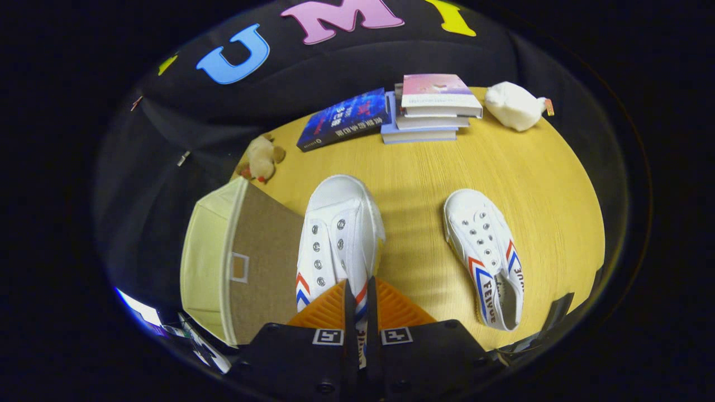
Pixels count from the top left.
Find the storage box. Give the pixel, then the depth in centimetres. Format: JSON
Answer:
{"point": [246, 263], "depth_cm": 19}
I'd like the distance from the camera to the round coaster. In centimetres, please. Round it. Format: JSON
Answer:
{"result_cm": null}
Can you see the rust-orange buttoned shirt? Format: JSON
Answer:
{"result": false}
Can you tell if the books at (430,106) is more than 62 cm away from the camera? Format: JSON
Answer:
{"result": false}
